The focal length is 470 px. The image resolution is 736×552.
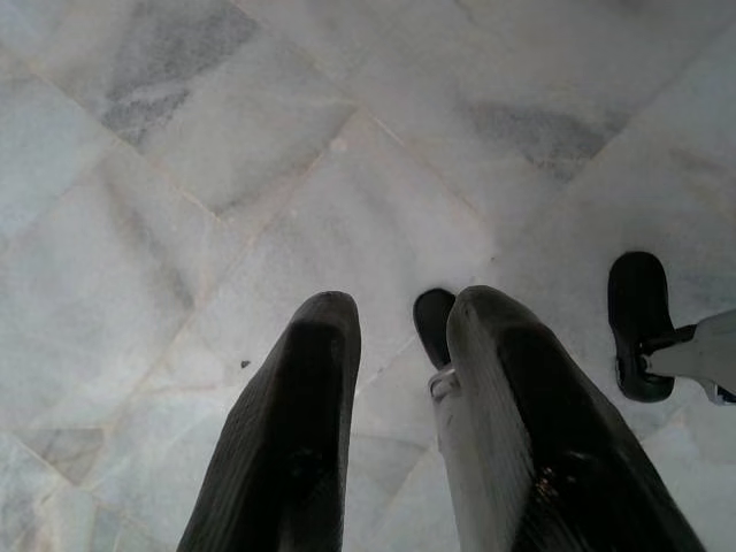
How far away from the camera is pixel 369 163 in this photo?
0.653 m

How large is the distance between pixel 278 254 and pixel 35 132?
0.416 metres

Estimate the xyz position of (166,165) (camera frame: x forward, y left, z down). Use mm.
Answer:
(678, 298, -162)

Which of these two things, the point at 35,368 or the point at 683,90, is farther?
the point at 35,368

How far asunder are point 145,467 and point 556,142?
0.757m

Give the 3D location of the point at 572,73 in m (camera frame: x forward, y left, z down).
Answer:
(0.626, -0.271, -0.275)

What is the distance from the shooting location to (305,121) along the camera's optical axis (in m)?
0.658

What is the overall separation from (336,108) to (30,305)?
0.548m

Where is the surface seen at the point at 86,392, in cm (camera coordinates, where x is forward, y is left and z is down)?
(70.4, 43.0, 17.6)

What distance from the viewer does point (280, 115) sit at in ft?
2.167

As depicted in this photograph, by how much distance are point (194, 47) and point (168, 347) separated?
1.437 feet

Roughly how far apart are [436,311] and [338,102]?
1.049 feet

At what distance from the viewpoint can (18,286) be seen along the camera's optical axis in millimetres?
708

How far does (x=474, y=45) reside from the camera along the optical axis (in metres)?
0.634

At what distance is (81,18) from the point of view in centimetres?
68.4

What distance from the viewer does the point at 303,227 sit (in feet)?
2.179

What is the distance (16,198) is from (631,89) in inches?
35.37

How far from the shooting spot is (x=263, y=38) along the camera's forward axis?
659 mm

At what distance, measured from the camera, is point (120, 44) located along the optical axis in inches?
26.75
